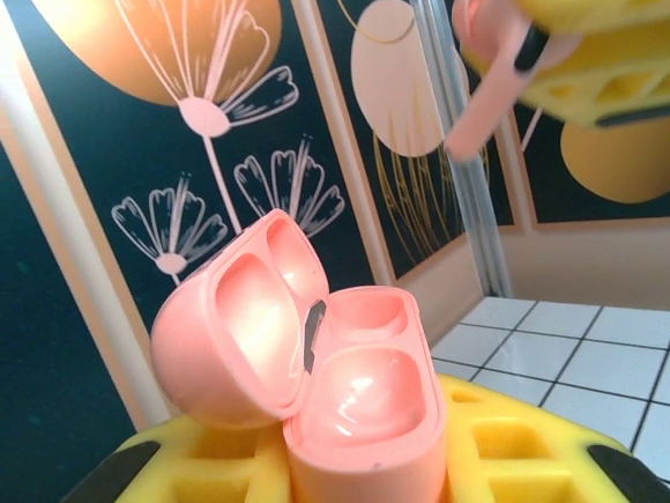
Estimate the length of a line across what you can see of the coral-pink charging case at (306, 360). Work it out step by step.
Real size ≈ 4.0 cm
Edges: (195, 273), (445, 469)
Size in the image = √((445 − 195)² + (469 − 273)²) = 318 px
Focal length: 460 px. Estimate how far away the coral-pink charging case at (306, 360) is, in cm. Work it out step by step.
Distance from the camera = focal length × real size / size in the image = 460 × 4.0 / 318 = 5.8 cm
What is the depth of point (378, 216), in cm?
68.0
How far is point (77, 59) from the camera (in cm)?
41.0
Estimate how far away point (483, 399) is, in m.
0.076
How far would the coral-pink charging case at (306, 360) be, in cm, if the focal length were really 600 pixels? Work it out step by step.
Distance from the camera = focal length × real size / size in the image = 600 × 4.0 / 318 = 7.5 cm
